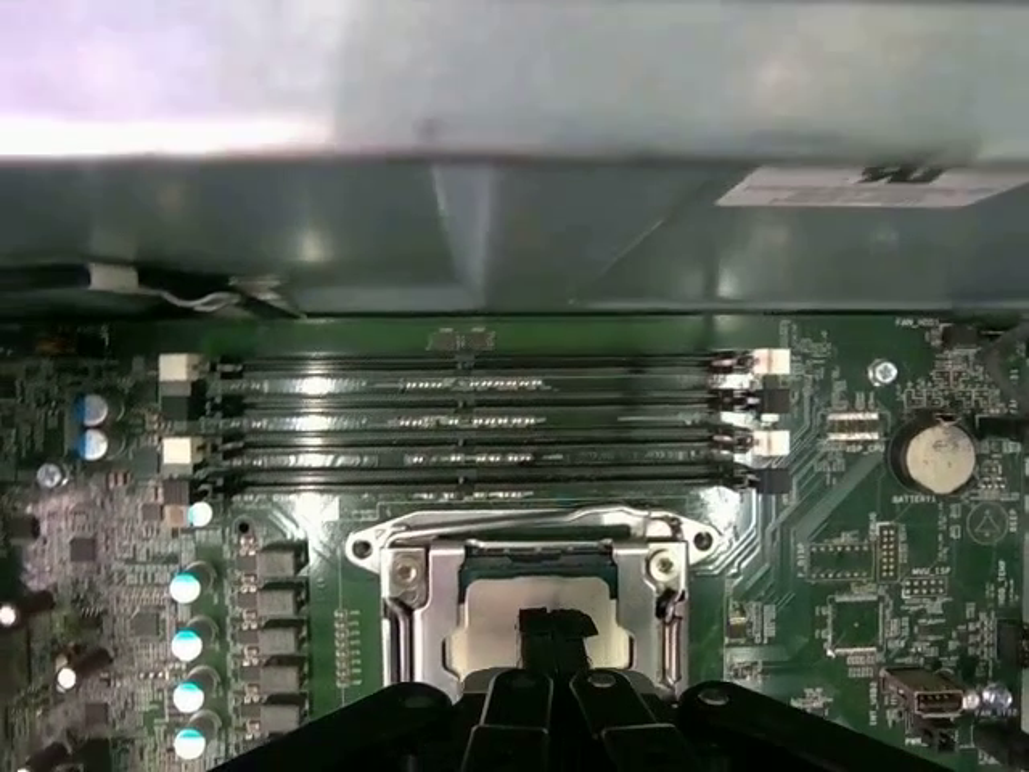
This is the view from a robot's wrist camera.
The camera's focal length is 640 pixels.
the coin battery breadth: 0.9 inches.
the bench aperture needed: Bench not visible.
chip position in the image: 483,636
